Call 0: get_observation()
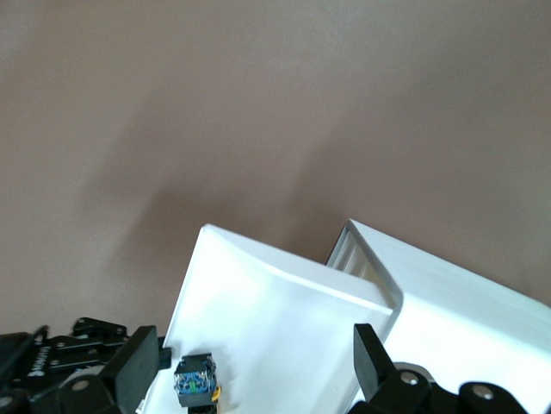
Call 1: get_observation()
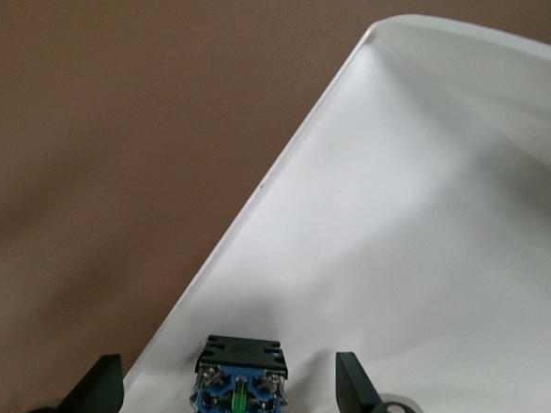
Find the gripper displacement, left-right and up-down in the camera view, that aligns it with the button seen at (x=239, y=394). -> 5 millimeters to the right and 5 millimeters down
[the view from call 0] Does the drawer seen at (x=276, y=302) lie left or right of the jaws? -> Right
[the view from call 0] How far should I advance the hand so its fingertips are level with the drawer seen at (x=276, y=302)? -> 151 millimeters
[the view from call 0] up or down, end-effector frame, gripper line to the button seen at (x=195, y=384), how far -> 127 millimeters down
